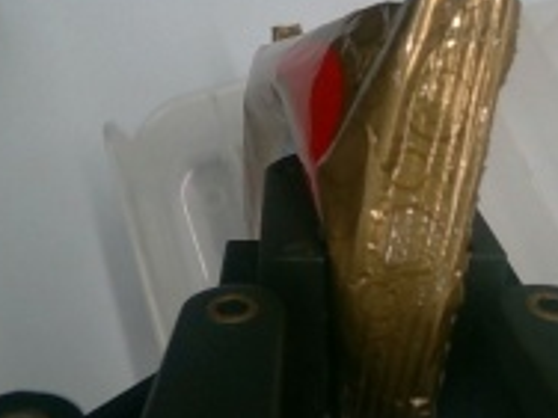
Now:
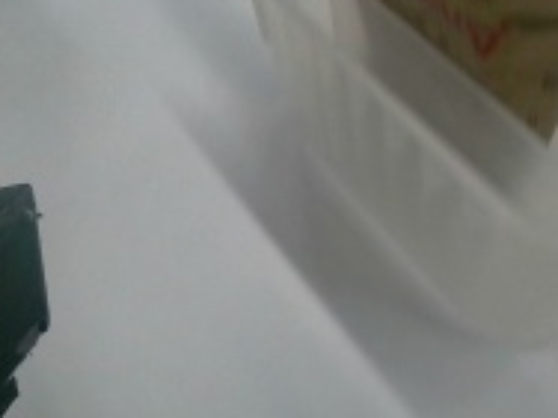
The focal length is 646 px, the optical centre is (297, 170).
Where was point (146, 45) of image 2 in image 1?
[71, 62]
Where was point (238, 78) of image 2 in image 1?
[140, 129]
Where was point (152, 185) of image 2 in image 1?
[28, 213]
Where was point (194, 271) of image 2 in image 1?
[34, 308]
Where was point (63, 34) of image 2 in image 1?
[0, 21]
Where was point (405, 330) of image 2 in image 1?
hidden
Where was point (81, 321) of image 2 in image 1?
out of view
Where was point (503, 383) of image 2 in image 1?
out of view
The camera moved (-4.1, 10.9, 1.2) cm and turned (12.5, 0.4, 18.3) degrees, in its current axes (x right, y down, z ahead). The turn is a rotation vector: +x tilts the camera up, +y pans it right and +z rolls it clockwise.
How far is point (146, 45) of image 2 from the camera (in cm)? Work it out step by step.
Same point in image 1: (71, 62)
Lens distortion: small
With the camera's turn undone = (71, 62) rotated by (-12.5, -0.4, -18.3) degrees = (66, 279)
Shift in y = 279 - 45 = 234 px
Pixels from centre = 279 - 170 = 109 px
Depth = (focal length * move down - pixels from centre * move ahead) / shift = (646 * 10.9 - 109 * 1.2) / 234 = (7041.4 - 130.8) / 234 = 6910.6 / 234 = 29.5 cm
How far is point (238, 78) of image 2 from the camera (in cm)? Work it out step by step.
Same point in image 1: (140, 129)
Lens distortion: small
With the camera's turn undone = (140, 129) rotated by (-12.5, -0.4, -18.3) degrees = (150, 322)
Shift in y = 322 - 78 = 244 px
Pixels from centre = 322 - 170 = 152 px
Depth = (focal length * move down - pixels from centre * move ahead) / shift = (646 * 10.9 - 152 * 1.2) / 244 = (7041.4 - 182.4) / 244 = 6859 / 244 = 28.1 cm
